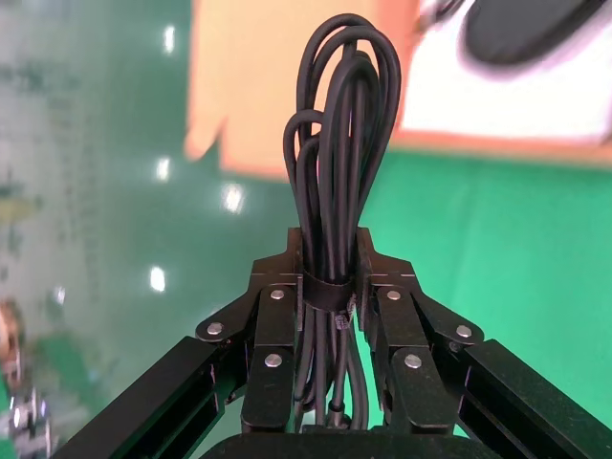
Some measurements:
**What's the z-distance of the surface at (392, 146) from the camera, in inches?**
14 in

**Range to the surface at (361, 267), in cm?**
14 cm

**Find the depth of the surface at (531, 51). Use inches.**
11 in

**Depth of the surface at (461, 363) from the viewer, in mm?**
103 mm

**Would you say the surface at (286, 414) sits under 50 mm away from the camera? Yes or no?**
no

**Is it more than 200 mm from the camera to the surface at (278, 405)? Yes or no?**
no

